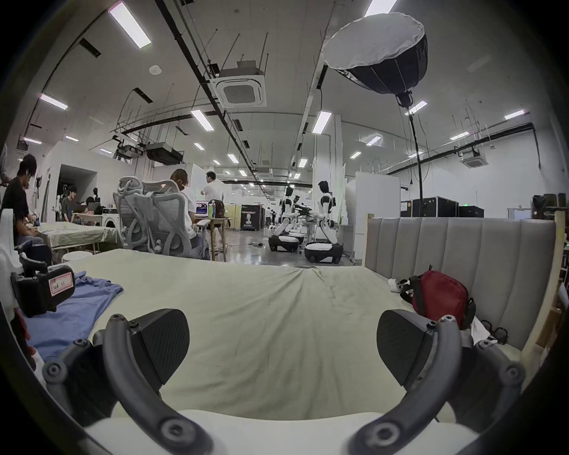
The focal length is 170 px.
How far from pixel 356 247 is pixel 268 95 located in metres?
5.423

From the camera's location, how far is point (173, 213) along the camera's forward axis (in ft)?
3.533

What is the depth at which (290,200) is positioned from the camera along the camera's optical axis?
384.5 cm

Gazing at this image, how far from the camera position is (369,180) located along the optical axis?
114.25 inches

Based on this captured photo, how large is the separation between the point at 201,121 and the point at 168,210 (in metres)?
4.136

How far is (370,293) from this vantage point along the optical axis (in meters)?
0.644

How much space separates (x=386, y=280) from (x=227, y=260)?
8.718 ft

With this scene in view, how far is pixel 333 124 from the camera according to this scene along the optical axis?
565.4cm

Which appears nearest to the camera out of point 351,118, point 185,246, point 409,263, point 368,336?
point 368,336

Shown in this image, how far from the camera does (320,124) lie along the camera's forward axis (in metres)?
3.950

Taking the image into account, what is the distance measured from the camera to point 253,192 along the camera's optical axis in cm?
787.9

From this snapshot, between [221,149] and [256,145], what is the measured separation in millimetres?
1776

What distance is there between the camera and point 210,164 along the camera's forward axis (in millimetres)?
7580

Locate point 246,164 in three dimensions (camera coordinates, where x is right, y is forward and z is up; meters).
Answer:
(-1.858, 7.661, 3.072)

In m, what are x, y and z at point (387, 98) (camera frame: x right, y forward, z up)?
(3.294, 3.693, 4.143)

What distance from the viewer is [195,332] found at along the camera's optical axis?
0.346m

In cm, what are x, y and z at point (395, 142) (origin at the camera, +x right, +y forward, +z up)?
(519.2, 611.7, 397.8)

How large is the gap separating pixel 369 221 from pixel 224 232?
6.947 feet

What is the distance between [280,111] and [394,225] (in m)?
6.590

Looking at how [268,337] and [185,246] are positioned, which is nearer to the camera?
[268,337]

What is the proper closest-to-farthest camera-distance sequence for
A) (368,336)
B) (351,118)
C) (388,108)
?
(368,336) < (388,108) < (351,118)

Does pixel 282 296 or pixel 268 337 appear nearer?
pixel 268 337
